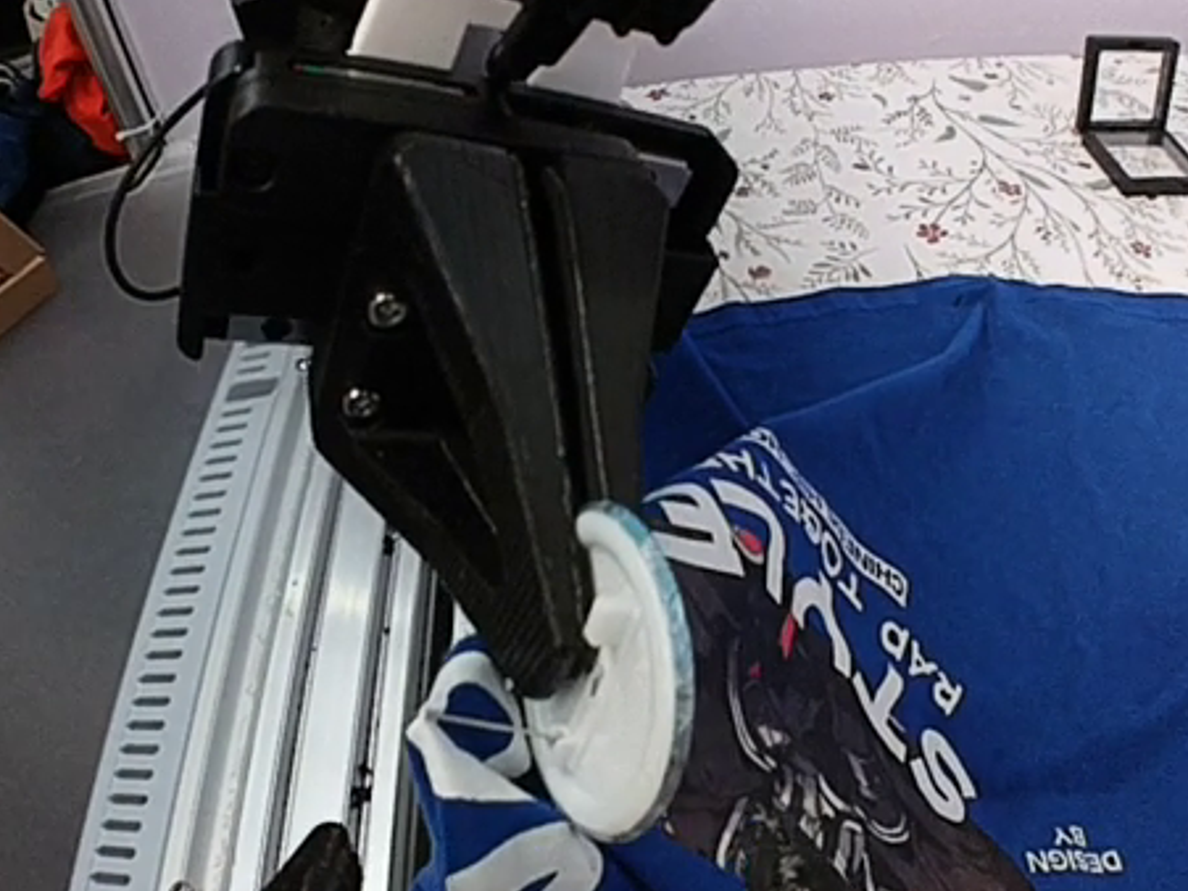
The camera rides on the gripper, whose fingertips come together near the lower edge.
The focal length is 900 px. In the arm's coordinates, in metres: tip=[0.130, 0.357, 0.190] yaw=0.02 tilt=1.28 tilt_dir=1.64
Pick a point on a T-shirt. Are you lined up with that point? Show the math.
T-shirt: at (983, 528)
Where the gripper would land, going straight down: below the image
Offset right in the image ≈ 0.143 m
Offset up in the image ≈ 0.165 m
Image right, in the arm's axes = (cos(yaw), sin(yaw)) = (cos(0.02), sin(0.02)) = (1.000, 0.020)
Image up, in the arm's axes = (-sin(yaw), cos(yaw)) = (-0.020, 1.000)
Move = offset right * image right + offset up * image up = 0.143 * (1.000, 0.020) + 0.165 * (-0.020, 1.000) = (0.140, 0.168) m
New position = tip + move = (0.130, 0.357) + (0.140, 0.168) = (0.270, 0.525) m
Length of the move = sqrt(0.140^2 + 0.168^2) = 0.219 m
Lined up (within 0.02 m)? 0.219 >= 0.02, so no
